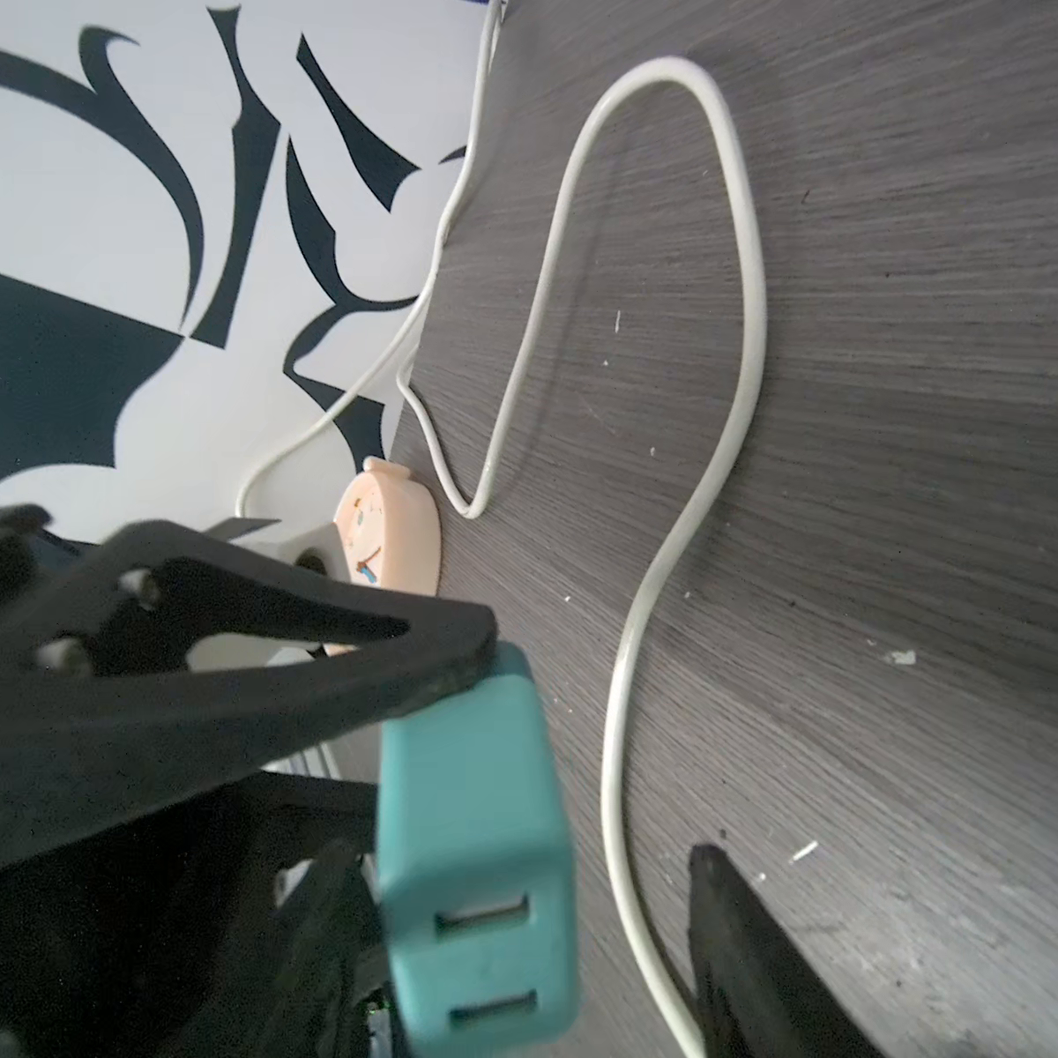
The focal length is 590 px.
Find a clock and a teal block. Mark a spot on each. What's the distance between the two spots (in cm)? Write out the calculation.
Clock: pixel (387, 512), depth ~ 36.2 cm
Teal block: pixel (475, 839), depth ~ 7.7 cm
Offset in the image plane ~ 10.1 cm
Depth offset = 36.2 - 7.7 = 28.5 cm
Distance = sqrt(offset in the image plane**2 + depth offset**2) = sqrt(10.1**2 + 28.5**2) = 30.2 cm
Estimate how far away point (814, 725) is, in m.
0.166
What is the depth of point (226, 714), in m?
0.082
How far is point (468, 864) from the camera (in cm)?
7.6
